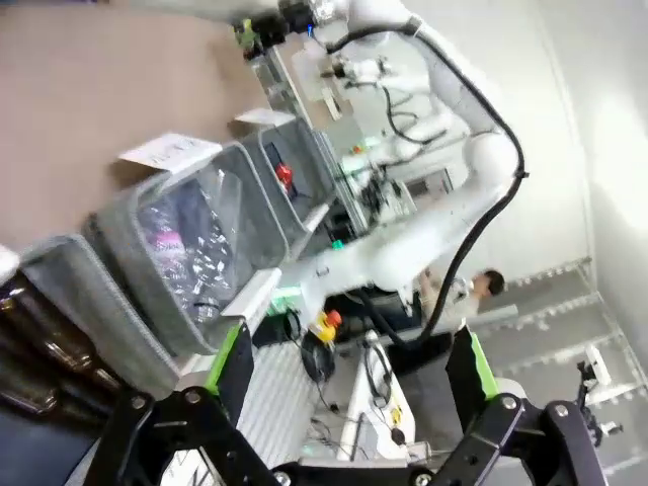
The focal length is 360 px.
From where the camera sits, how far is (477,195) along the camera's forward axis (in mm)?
692

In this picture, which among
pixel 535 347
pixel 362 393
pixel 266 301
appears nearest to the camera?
pixel 266 301

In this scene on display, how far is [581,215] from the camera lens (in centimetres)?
294.7

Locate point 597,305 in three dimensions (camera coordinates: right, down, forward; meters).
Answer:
(2.577, 0.420, 2.863)

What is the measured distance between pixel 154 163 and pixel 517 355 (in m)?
3.327

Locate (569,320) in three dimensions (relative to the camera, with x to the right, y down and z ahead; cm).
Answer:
(225.3, 55.4, 292.2)

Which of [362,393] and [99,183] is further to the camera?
[362,393]

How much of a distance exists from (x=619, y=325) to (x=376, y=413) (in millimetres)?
2865

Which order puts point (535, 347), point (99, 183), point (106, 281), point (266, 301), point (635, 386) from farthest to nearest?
point (535, 347), point (635, 386), point (266, 301), point (99, 183), point (106, 281)

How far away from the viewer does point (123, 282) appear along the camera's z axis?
388mm

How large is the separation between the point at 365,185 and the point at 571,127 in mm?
2147

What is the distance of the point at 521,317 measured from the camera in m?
3.253

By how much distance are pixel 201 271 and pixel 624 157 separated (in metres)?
2.815

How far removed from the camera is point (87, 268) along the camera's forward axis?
0.287 m

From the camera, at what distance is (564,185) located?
287.5 centimetres

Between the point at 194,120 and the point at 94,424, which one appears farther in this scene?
the point at 194,120

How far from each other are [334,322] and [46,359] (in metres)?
0.854

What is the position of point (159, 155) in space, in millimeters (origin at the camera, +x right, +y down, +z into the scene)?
(-229, -142, 438)

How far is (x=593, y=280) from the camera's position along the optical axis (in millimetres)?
3063

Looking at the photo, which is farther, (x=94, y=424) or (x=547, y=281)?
(x=547, y=281)

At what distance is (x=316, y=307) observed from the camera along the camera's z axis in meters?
0.983

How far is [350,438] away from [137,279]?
0.809m

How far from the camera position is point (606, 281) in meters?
2.759
